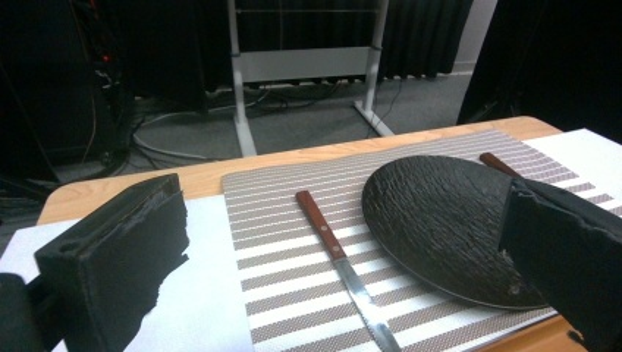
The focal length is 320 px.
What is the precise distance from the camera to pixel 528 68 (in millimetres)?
1281

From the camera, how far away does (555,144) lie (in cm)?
49.0

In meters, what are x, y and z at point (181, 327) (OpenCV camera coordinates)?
(-0.098, 0.114, 0.239)

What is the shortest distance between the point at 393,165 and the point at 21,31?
52.02 inches

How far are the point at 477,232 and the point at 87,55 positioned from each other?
135.7 centimetres

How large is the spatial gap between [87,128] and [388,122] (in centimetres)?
148.7

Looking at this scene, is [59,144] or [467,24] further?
[467,24]

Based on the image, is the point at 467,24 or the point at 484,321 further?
the point at 467,24

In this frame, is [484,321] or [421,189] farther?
[421,189]

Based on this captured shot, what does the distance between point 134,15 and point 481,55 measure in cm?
156.0

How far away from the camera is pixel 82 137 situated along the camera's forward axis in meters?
1.24

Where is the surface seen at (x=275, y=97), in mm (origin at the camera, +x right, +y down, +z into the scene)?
(-240, -527, 2127)

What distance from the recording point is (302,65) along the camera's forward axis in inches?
67.50

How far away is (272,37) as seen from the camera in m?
1.79

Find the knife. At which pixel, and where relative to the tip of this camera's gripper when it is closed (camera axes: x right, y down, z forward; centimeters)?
(342, 263), offset (1.9, 7.1, 17.3)

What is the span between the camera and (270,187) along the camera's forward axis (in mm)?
378

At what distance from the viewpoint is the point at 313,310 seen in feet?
0.83

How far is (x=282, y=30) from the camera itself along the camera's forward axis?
70.03 inches
